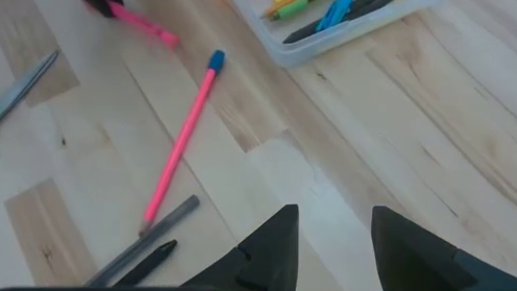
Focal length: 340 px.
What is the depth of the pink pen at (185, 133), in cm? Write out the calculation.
Real size ≈ 17.7 cm
Edges: (143, 233), (221, 51)
Size in the image = √((221 − 143)² + (233 − 51)²) = 198 px
Distance = focal length × real size ÷ size in the image = 340 × 17.7 ÷ 198 = 30.4 cm
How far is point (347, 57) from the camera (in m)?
0.337
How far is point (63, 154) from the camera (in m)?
0.282
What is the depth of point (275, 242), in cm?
7.7
